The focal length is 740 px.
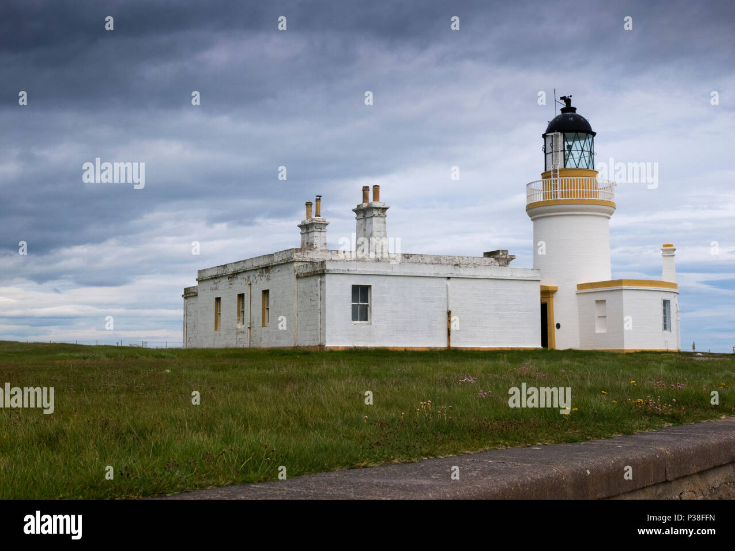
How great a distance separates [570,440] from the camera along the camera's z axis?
22.2 feet

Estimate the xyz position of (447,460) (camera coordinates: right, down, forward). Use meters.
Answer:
(0.61, 1.41, 5.63)

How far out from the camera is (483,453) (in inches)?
234

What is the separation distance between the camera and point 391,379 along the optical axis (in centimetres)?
1187

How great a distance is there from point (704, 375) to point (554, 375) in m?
3.84

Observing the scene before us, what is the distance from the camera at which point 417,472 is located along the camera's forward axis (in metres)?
5.08

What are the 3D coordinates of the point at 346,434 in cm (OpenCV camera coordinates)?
(-18, 137, 636)

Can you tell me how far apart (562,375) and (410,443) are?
23.5 ft

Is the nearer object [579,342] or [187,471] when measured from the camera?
[187,471]

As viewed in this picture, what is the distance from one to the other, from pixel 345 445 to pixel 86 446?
1.98 m

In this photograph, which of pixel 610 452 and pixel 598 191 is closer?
pixel 610 452

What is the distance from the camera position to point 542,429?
23.1 feet

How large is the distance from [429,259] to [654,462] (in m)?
23.2

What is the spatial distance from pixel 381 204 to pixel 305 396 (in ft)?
70.8

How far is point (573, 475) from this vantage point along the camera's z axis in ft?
16.9

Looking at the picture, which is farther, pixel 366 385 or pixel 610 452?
pixel 366 385

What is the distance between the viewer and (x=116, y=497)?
4324mm

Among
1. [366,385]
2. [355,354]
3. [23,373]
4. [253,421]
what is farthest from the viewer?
[355,354]

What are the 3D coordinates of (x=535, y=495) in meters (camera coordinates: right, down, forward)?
(1.10, 1.43, 4.81)

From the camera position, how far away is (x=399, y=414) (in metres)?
7.50

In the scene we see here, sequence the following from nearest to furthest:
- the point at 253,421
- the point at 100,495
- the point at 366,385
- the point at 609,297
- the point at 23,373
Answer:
the point at 100,495 < the point at 253,421 < the point at 366,385 < the point at 23,373 < the point at 609,297

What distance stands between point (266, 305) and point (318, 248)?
3575 mm
